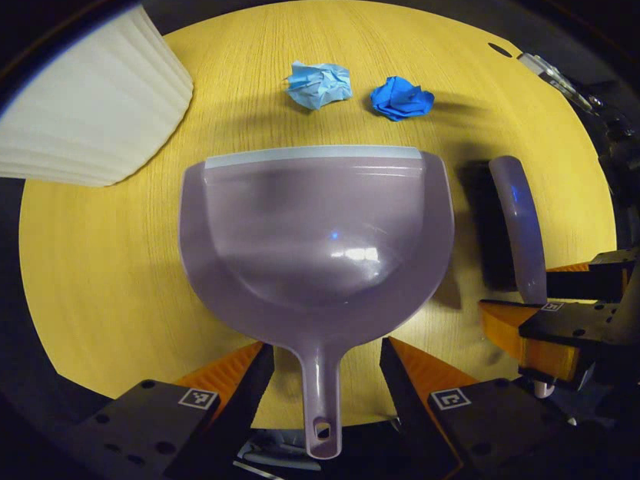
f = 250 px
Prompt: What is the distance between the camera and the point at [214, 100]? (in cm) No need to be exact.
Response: 19

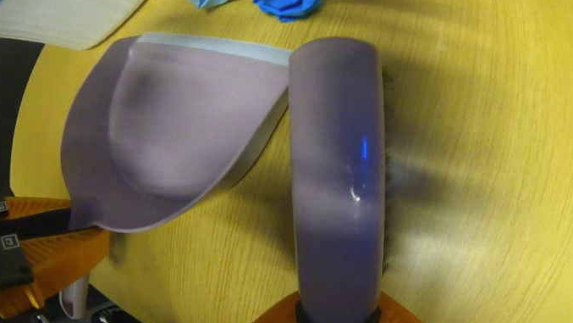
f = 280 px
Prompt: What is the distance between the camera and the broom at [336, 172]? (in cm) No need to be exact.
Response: 10

